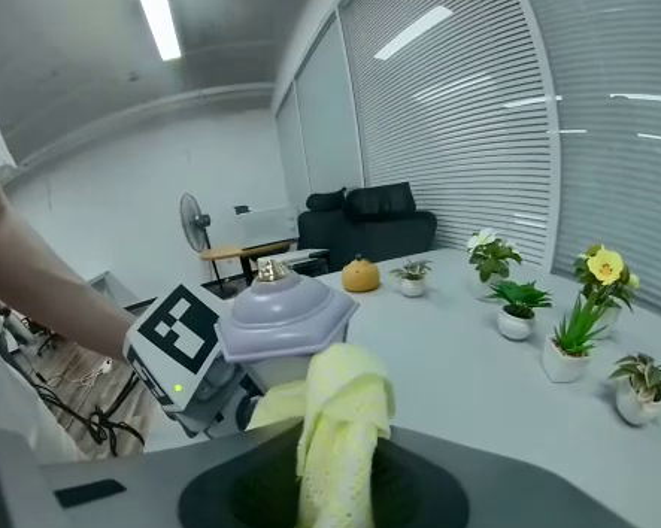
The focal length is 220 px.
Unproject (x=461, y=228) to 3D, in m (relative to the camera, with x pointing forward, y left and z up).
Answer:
(0.894, -0.554, 0.164)

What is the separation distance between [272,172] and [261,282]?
3.81m

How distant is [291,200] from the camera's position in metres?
3.40

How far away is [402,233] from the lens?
1.02m

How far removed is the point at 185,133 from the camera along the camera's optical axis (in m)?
2.95

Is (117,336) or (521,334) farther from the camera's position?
(521,334)

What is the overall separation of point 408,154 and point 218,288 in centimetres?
314.8

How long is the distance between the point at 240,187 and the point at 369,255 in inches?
117.59

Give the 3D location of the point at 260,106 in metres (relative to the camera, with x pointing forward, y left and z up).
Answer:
(3.281, 1.087, 2.561)

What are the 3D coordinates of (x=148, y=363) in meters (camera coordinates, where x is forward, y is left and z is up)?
(0.114, 0.121, -0.061)

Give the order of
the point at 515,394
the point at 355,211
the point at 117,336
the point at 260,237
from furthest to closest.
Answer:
the point at 260,237 → the point at 355,211 → the point at 515,394 → the point at 117,336

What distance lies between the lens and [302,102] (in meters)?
2.24

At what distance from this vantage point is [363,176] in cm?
152.6

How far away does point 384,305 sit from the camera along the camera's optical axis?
1.600 feet

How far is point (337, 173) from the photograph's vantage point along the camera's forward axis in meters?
1.87

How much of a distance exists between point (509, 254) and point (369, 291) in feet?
1.08

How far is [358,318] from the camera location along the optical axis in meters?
0.44

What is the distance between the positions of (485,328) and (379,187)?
941 millimetres

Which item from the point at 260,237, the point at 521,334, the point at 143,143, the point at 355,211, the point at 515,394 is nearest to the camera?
the point at 515,394

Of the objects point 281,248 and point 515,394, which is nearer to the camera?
point 515,394

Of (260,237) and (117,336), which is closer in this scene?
(117,336)

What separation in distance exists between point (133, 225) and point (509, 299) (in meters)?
4.22

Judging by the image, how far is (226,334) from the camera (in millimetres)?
101
